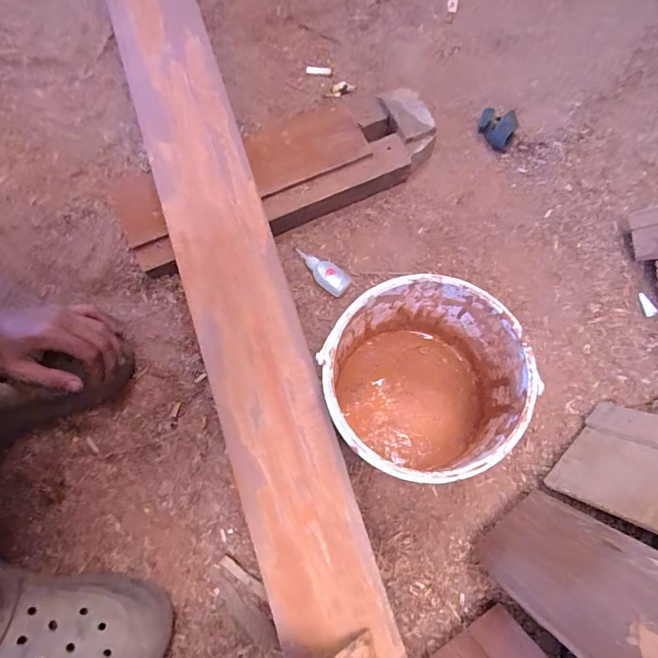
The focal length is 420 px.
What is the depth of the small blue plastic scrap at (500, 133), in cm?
62.4
